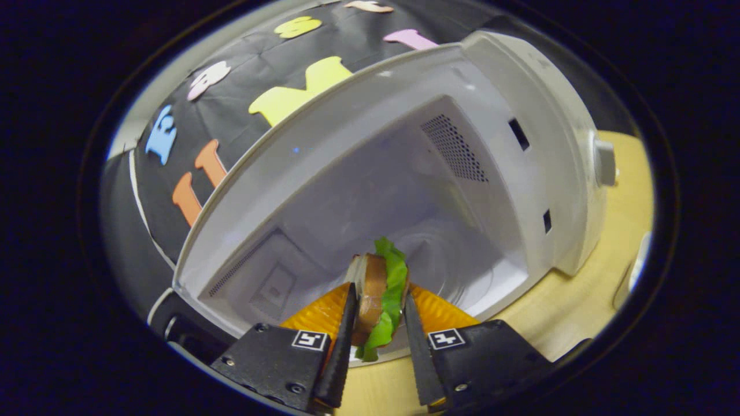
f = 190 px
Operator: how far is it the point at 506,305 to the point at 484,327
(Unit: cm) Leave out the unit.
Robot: 12.6
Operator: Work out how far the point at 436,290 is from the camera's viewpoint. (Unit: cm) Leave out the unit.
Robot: 18.1
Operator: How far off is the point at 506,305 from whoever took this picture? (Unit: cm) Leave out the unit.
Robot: 12.3
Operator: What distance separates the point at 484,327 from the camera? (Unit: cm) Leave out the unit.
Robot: 5.0
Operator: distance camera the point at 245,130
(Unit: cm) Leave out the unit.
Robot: 41.5
